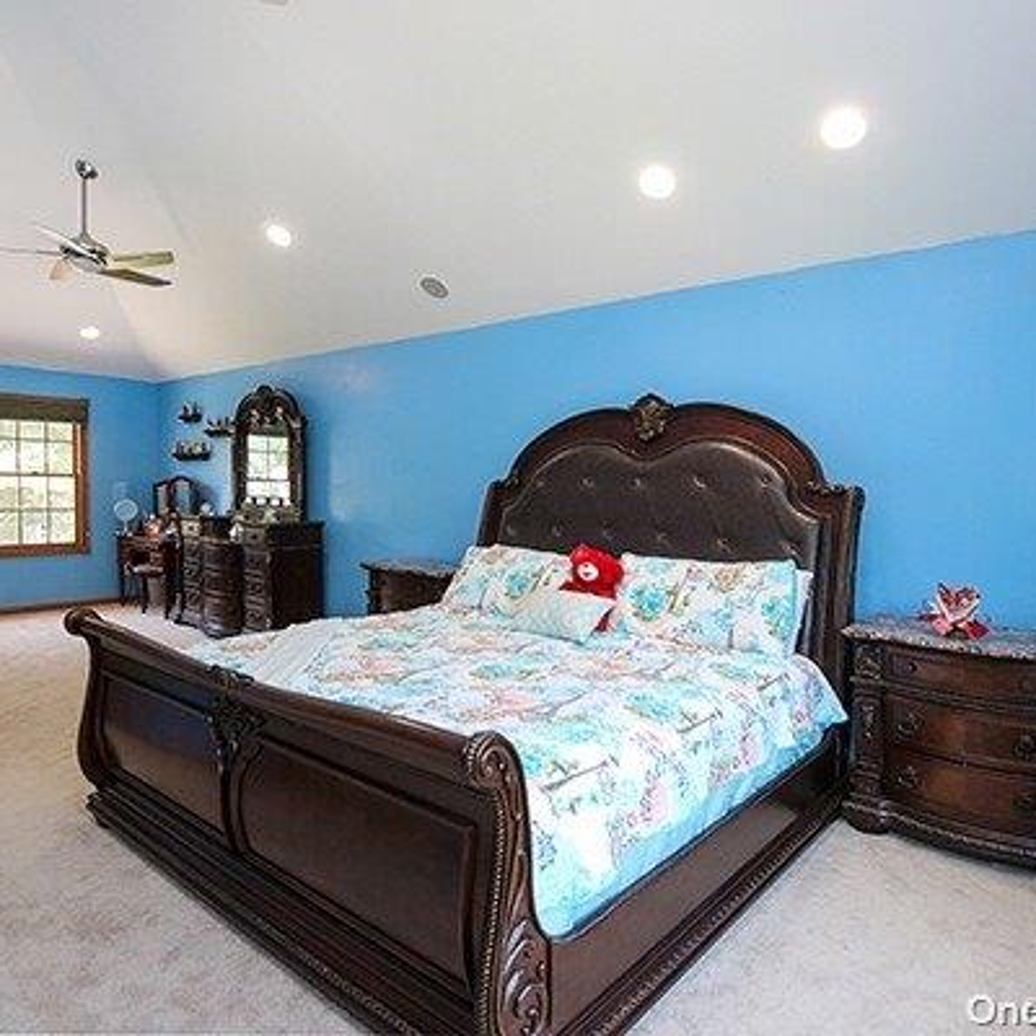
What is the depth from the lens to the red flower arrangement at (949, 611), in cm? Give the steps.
Opposite edges: (920, 620), (984, 620)
Actual size across the line of sight ≈ 25.1 cm
Apparent size = 984 - 920 = 64 px
Focal length ≈ 770 px
Depth = focal length * actual size / apparent size = 770 * 25.1 / 64 = 302.0 cm
